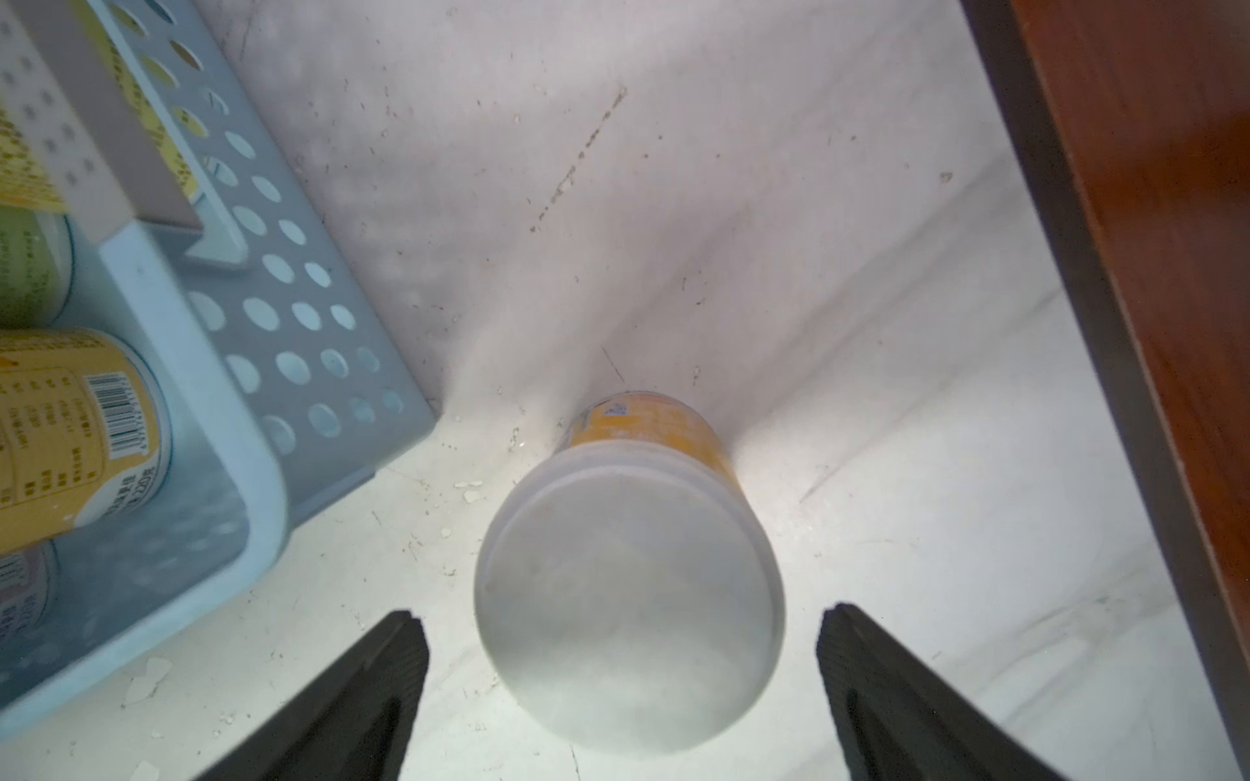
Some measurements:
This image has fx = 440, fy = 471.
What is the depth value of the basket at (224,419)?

8.4 centimetres

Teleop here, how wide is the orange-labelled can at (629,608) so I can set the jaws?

6.6 centimetres

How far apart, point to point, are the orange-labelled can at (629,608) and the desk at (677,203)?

11.9 centimetres

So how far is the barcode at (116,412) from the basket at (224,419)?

13.9 centimetres

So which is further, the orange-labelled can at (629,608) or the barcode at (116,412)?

The barcode

